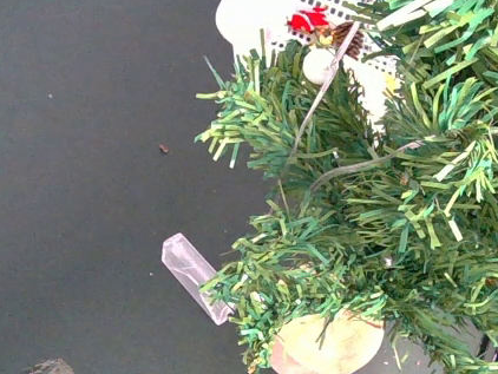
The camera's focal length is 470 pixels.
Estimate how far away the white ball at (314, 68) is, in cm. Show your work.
Real size ≈ 1.5 cm
Opposite edges: (310, 82), (322, 49)
Size in the image = √((322 − 310)² + (82 − 49)²) = 35 px
Depth = focal length × real size / size in the image = 470 × 1.5 / 35 = 20.1 cm
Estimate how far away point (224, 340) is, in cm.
37.8
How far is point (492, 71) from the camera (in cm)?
14.3
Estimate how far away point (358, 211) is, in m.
0.163
